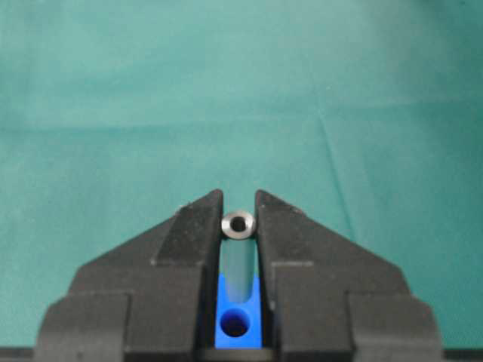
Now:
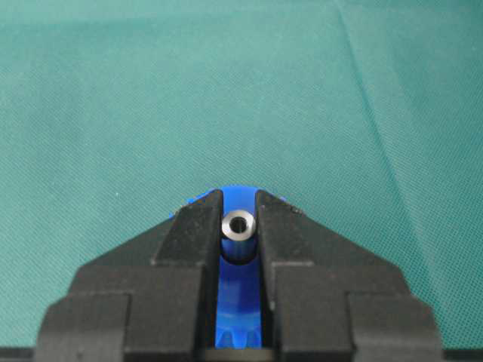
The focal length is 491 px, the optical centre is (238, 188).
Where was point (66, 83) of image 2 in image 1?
[98, 179]
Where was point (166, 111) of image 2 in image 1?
[179, 204]
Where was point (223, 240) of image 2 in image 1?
moved
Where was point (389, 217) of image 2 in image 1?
hidden
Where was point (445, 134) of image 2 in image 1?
[405, 227]
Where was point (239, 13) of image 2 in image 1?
[240, 122]
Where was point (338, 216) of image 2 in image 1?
hidden
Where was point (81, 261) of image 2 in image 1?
hidden
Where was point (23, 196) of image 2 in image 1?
[62, 273]
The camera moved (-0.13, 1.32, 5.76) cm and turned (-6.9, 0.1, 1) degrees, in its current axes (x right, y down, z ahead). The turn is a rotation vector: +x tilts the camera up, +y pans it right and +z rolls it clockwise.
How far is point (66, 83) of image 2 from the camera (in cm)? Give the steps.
Same point in image 1: (98, 179)
Lens distortion: small
With the camera's turn undone = (98, 179) rotated by (6.9, -0.1, -1) degrees = (95, 122)
Parallax in y = 122 − 83 = 39 px
Pixels from centre = 122 − 188 = -66 px
Depth = (focal length × move down − pixels from centre × move ahead) / parallax = (491 × 1.32 − (-66) × 5.76) / 39 = (648.12 − (-380.16)) / 39 = 1028.28 / 39 = 26.4 cm
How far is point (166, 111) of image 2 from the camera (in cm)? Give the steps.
Same point in image 1: (179, 204)
Lens distortion: small
With the camera's turn undone = (179, 204) rotated by (6.9, -0.1, -1) degrees = (178, 146)
Parallax in y = 146 − 111 = 35 px
Pixels from centre = 146 − 188 = -42 px
Depth = (focal length × move down − pixels from centre × move ahead) / parallax = (491 × 1.32 − (-42) × 5.76) / 35 = (648.12 − (-241.92)) / 35 = 890.04 / 35 = 25.4 cm
